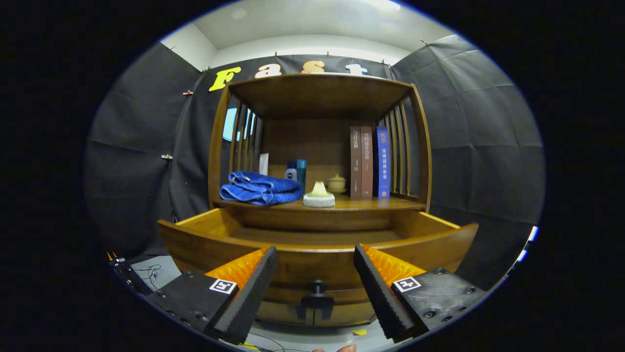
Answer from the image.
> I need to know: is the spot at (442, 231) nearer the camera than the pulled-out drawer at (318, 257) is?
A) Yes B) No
B) No
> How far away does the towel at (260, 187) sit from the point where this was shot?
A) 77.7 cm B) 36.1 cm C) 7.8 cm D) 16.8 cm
B) 36.1 cm
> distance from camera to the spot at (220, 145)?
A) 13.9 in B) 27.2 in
A) 13.9 in
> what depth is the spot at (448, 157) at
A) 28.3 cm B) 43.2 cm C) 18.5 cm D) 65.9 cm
D) 65.9 cm
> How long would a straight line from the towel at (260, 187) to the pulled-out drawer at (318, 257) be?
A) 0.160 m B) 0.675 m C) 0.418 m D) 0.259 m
D) 0.259 m
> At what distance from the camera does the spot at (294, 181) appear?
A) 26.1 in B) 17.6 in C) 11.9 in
B) 17.6 in
